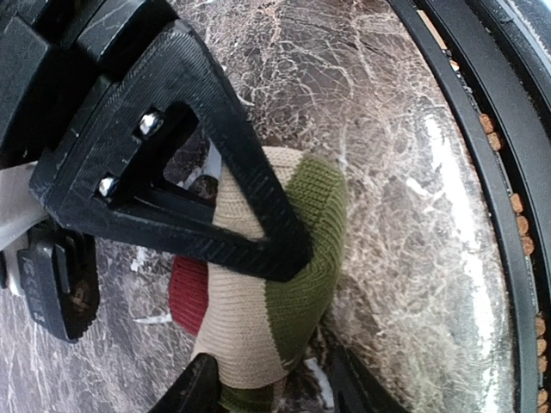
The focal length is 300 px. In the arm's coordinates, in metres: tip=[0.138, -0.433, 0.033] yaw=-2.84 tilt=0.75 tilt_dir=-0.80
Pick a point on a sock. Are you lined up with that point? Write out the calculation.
Sock: at (261, 322)
Spot straight below the gripper: (274, 361)
Error right in the picture ≈ -0.003 m
Error up in the picture ≈ 0.014 m
Picture right, in the arm's axes = (cos(yaw), sin(yaw)) = (cos(-2.84), sin(-2.84)) = (-0.955, -0.297)
Picture up, in the arm's axes = (-sin(yaw), cos(yaw)) = (0.297, -0.955)
Move = error right × picture right + error up × picture up = -0.003 × (-0.955, -0.297) + 0.014 × (0.297, -0.955) = (0.007, -0.012) m
New position = tip + move = (0.138, -0.433) + (0.007, -0.012) = (0.145, -0.445) m
Distance to move = √(0.007² + (-0.012)²) = 0.014 m
Lined up (within 0.02 m)? 0.014 < 0.02, so yes
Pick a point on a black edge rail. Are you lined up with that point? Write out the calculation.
Black edge rail: at (492, 180)
Spot straight below the gripper: (274, 361)
Error right in the picture ≈ 0.084 m
Error up in the picture ≈ 0.059 m
Picture right, in the arm's axes = (cos(yaw), sin(yaw)) = (cos(-2.84), sin(-2.84)) = (-0.955, -0.297)
Picture up, in the arm's axes = (-sin(yaw), cos(yaw)) = (0.297, -0.955)
Move = error right × picture right + error up × picture up = 0.084 × (-0.955, -0.297) + 0.059 × (0.297, -0.955) = (-0.063, -0.081) m
New position = tip + move = (0.138, -0.433) + (-0.063, -0.081) = (0.075, -0.514) m
Distance to move = √((-0.063)² + (-0.081)²) = 0.103 m
Lined up (within 0.02 m)? 0.103 ≥ 0.02, so no
